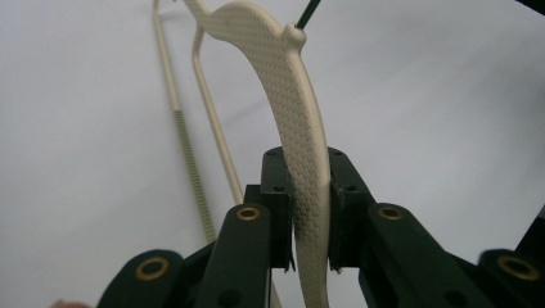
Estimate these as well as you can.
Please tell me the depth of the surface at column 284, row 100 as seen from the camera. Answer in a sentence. The camera is separated from the surface at column 284, row 100 by 2.9 inches.
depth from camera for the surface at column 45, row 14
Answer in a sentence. The range from the camera to the surface at column 45, row 14 is 10.0 inches.
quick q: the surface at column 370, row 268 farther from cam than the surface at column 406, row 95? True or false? false
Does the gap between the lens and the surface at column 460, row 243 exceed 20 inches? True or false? false
